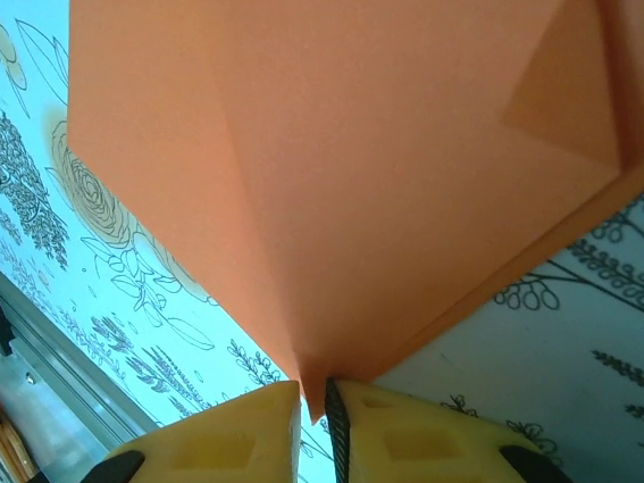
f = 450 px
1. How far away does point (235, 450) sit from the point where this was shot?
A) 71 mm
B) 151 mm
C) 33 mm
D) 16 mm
A)
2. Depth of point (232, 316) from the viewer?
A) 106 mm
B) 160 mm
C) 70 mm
A)
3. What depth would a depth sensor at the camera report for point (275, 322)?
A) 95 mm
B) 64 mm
A)
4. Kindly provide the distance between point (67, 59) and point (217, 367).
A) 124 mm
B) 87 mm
B)
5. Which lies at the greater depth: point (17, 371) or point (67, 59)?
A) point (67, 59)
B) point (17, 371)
B)
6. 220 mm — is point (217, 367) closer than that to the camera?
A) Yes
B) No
A)
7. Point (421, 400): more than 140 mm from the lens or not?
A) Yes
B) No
B)
